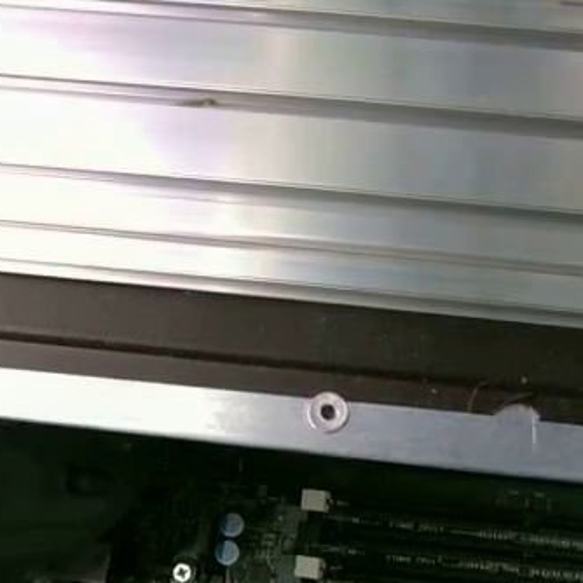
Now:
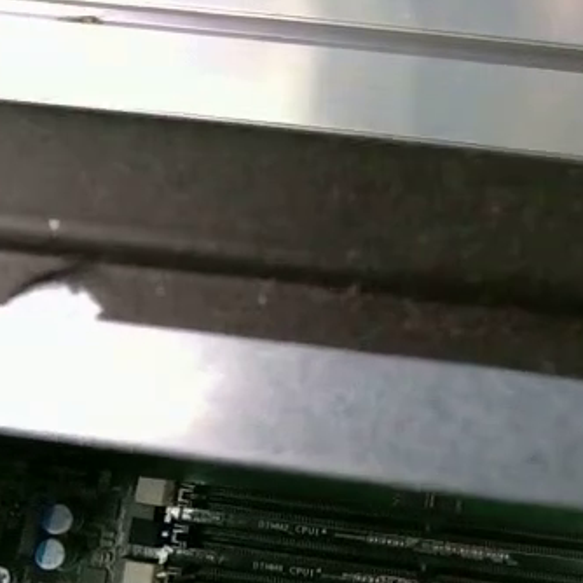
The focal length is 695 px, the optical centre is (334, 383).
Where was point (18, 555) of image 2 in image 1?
[196, 555]
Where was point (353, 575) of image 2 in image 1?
[467, 563]
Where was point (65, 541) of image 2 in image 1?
[238, 542]
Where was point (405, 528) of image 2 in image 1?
[508, 524]
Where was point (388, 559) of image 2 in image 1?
[495, 549]
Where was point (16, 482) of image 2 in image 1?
[190, 496]
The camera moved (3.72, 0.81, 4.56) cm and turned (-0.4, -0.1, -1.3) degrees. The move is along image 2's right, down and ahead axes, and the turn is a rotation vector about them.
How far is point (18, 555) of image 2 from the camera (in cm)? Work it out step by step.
In image 1: (196, 555)
Lens distortion: small
Corrected for the turn = (196, 555) rotated by (0.4, 0.1, 1.3) degrees = (194, 547)
Disparity in x = 194 - 18 = 176 px
Pixels from centre = 194 - 334 = -140 px
Depth = (focal length × move right - pixels from centre × move ahead) / disparity = (695 × 3.72 - (-140) × 4.56) / 176 = (2585.4 - (-638.4)) / 176 = 3223.8 / 176 = 18.3 cm
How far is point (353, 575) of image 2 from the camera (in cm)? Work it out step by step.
In image 1: (467, 563)
Lens distortion: small
Corrected for the turn = (467, 563) rotated by (0.4, 0.1, 1.3) degrees = (464, 561)
Disparity in x = 464 - 353 = 111 px
Pixels from centre = 464 - 334 = 130 px
Depth = (focal length × move right - pixels from centre × move ahead) / disparity = (695 × 3.72 - 130 × 4.56) / 111 = (2585.4 - 592.8) / 111 = 1992.6 / 111 = 18.0 cm
